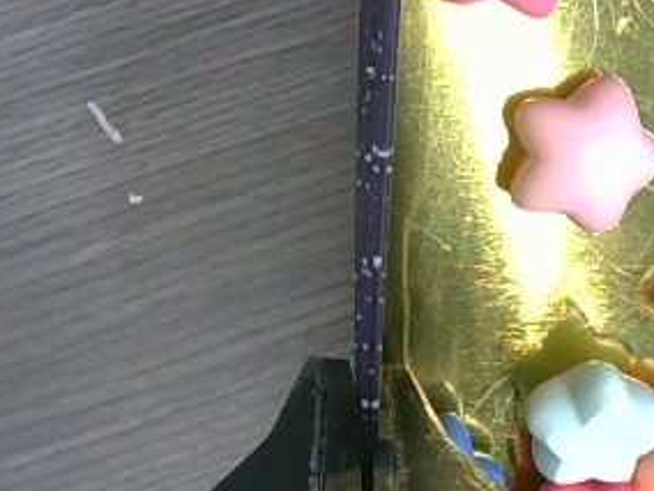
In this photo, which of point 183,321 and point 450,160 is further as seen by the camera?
point 183,321

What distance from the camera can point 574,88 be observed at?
150 millimetres

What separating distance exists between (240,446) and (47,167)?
3.00 inches

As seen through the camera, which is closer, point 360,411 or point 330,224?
point 360,411

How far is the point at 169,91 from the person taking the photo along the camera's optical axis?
0.662ft

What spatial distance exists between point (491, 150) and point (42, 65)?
0.346ft

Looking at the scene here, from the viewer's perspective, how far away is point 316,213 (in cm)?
20.3

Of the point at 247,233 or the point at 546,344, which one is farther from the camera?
the point at 247,233

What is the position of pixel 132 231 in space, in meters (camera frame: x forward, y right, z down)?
(0.205, -0.043, -0.003)

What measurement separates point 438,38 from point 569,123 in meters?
0.026

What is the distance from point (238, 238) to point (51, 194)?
0.139 ft

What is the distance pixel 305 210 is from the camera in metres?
0.203

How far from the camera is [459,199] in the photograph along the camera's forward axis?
155 millimetres

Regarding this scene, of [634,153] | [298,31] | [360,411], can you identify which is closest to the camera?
[360,411]

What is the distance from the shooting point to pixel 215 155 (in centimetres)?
20.3

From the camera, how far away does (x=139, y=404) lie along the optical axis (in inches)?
8.23

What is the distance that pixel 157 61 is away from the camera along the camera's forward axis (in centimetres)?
20.1

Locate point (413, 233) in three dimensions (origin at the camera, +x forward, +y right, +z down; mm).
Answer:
(157, 15, -2)

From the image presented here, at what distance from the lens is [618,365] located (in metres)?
0.161

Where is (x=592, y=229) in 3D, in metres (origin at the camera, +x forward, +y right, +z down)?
(0.149, 0.044, -0.003)

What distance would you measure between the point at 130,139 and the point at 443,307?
0.084 m

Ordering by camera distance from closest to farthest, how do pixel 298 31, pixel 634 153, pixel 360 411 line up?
pixel 360 411, pixel 634 153, pixel 298 31

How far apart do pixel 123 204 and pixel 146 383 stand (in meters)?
0.041
